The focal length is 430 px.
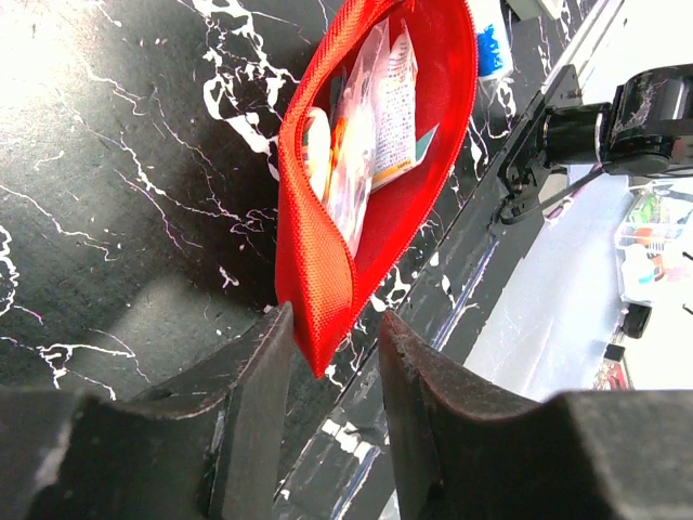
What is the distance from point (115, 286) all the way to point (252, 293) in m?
0.077

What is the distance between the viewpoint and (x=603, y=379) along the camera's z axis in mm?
761

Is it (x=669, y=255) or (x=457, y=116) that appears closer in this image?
(x=457, y=116)

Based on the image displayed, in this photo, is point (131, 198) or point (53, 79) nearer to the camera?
point (53, 79)

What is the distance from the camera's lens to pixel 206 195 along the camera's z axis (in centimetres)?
22.9

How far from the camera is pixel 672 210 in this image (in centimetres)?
70.5

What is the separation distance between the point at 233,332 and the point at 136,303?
58mm

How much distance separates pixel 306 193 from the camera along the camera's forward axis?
0.138 m

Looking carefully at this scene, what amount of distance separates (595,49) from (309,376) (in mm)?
568

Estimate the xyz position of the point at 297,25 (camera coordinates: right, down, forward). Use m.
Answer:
(-0.025, -0.142, 0.253)

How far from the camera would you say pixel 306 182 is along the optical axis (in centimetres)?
13.9

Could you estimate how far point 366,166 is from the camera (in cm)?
18.2

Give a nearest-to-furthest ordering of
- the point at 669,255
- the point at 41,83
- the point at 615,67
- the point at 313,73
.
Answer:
the point at 313,73, the point at 41,83, the point at 615,67, the point at 669,255

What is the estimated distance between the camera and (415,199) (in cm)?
19.1

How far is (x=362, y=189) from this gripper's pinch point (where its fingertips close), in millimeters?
60

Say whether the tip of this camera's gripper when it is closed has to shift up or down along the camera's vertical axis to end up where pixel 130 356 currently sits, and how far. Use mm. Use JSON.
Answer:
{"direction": "down", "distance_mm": 28}

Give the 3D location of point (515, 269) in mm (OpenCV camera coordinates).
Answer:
(199, 7, 475)

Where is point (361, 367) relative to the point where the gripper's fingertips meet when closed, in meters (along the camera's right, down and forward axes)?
(0.019, 0.062, 0.178)

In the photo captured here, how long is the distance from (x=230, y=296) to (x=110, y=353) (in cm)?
6.7

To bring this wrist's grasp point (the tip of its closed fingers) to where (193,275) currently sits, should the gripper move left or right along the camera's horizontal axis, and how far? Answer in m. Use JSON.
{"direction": "left", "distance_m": 0.077}

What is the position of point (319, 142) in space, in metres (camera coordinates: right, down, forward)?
(-0.007, -0.048, 0.168)

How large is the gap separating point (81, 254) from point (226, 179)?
82 millimetres

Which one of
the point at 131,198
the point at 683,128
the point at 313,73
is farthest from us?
the point at 683,128

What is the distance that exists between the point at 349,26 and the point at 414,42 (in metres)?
0.047

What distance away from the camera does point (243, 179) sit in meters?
0.242

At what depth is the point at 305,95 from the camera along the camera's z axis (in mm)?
141
